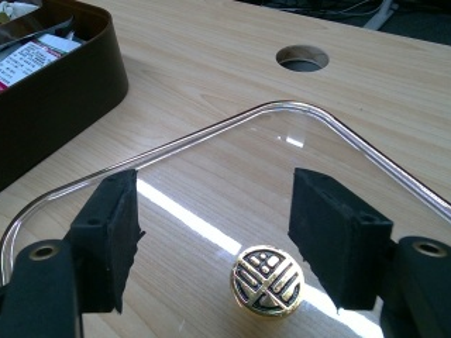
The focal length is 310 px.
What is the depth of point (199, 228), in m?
0.190
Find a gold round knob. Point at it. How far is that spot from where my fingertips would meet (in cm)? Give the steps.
Where the fingertips would meet: pixel (212, 186), depth ≈ 11.2 cm
Gold round knob: pixel (267, 276), depth ≈ 13.7 cm
Ahead = object depth - fingertip depth = 13.7 - 11.2 = 2.5 cm
Right of the fingertips ≈ 2.6 cm
Down from the fingertips ≈ 4.2 cm
Total distance = √(ahead² + right² + down²) = √(2.5² + 2.6² + 4.2²) = 5.5 cm
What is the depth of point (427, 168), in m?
0.205
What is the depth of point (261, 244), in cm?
18.0
